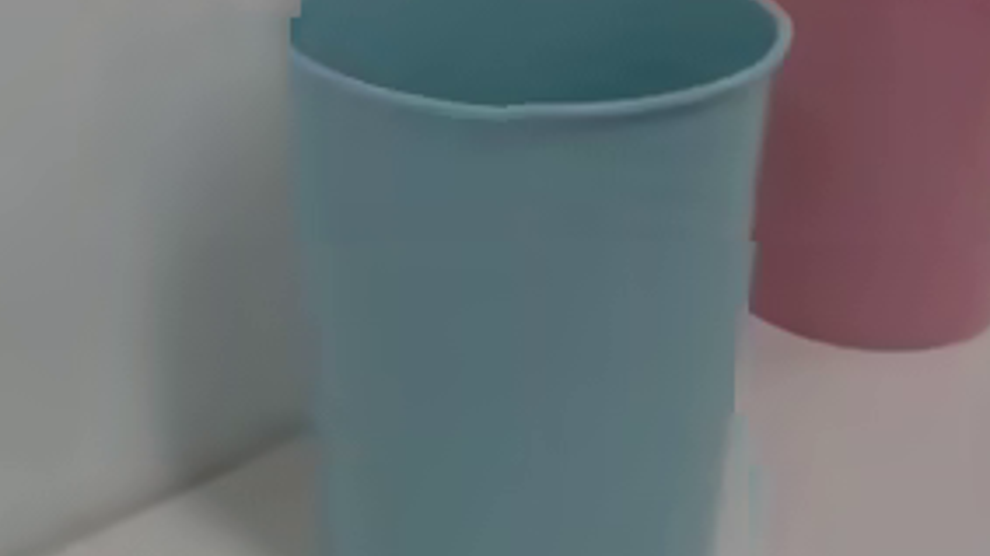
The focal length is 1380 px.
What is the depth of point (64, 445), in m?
0.545
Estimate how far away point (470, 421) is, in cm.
43.2
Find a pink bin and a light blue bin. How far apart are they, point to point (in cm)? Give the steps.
Pink bin: at (925, 12), depth ≈ 59.9 cm
Light blue bin: at (529, 246), depth ≈ 39.8 cm
Offset in the image plane ≈ 20.9 cm
Depth offset = 59.9 - 39.8 = 20.1 cm
Distance = √(offset in the image plane² + depth offset²) = √(20.9² + 20.1²) = 29.0 cm
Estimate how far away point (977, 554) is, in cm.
54.7
